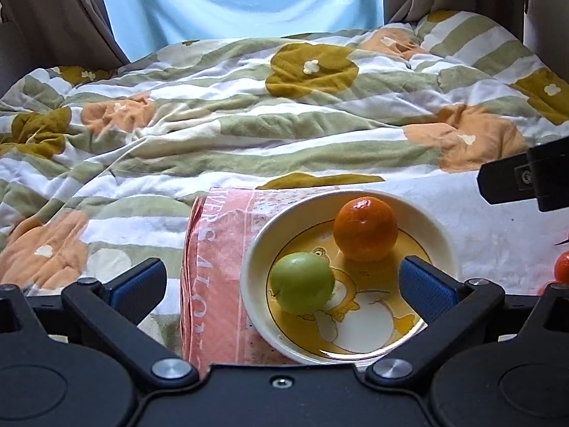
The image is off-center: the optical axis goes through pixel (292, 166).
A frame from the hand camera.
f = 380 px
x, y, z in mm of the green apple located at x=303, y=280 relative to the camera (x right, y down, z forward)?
17, 85, 299
